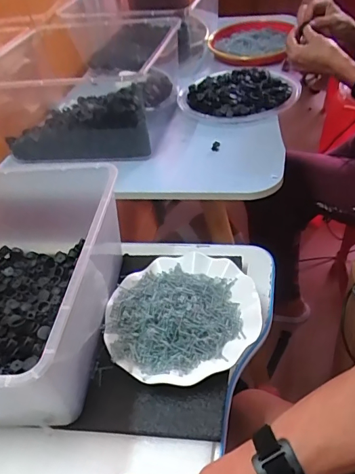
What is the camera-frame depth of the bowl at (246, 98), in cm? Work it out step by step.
Edge pixels: (179, 108), (299, 83)
True size parallel to the image plane ≈ 24.3 cm
Size in pixels = √((299 − 179)² + (108 − 83)²) = 123 px
Focal length ≈ 430 px
Distance from the camera = focal length × true size ÷ size in pixels = 430 × 24.3 ÷ 123 = 85.0 cm
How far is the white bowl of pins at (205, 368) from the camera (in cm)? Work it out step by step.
Edge pixels: (104, 320), (262, 320)
True size parallel to the image plane ≈ 19.2 cm
Size in pixels = 262 − 104 = 158 px
Distance from the camera = focal length × true size ÷ size in pixels = 430 × 19.2 ÷ 158 = 52.3 cm
